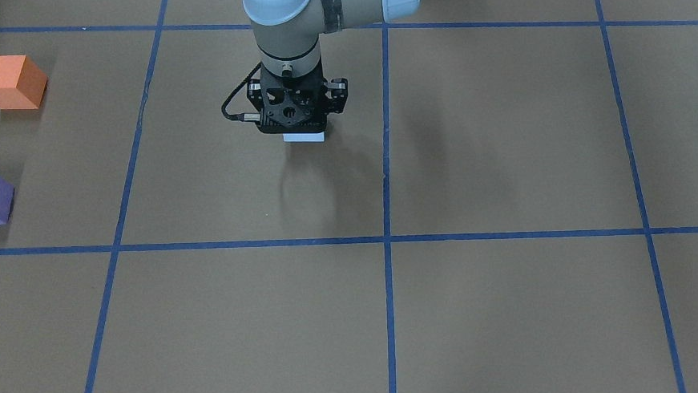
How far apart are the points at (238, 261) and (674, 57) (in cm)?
82.3
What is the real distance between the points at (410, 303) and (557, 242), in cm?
24.2
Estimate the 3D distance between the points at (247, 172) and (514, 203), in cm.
42.3
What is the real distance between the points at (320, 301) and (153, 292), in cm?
23.7
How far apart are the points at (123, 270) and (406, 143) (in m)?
0.456
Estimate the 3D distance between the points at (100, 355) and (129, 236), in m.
0.168
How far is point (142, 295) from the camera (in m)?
0.784
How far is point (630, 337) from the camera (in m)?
0.790
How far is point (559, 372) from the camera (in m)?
0.768
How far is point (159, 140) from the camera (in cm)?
88.3
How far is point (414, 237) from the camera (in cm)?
83.7
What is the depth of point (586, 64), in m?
0.985
